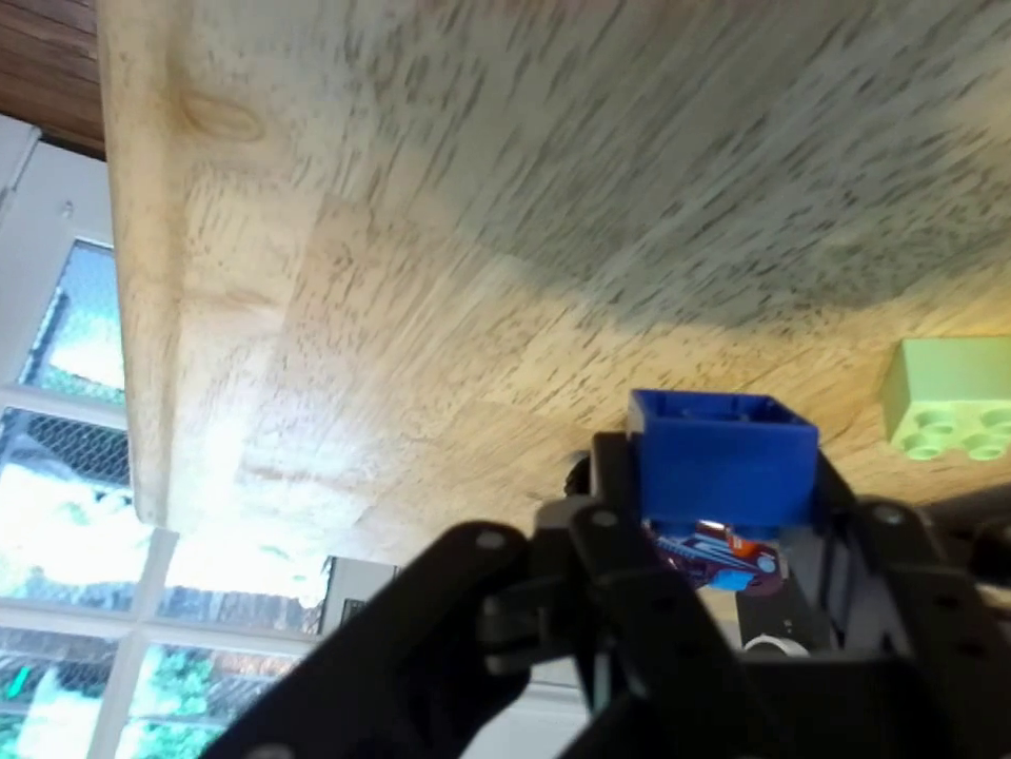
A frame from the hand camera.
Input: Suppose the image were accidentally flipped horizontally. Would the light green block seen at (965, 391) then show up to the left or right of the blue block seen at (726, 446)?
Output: Left.
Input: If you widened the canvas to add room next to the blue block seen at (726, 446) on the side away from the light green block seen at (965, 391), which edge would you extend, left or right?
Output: Left.
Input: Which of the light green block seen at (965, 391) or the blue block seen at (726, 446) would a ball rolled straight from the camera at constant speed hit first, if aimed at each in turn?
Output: The blue block.
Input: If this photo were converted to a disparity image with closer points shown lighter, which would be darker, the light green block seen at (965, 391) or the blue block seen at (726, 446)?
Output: The light green block.
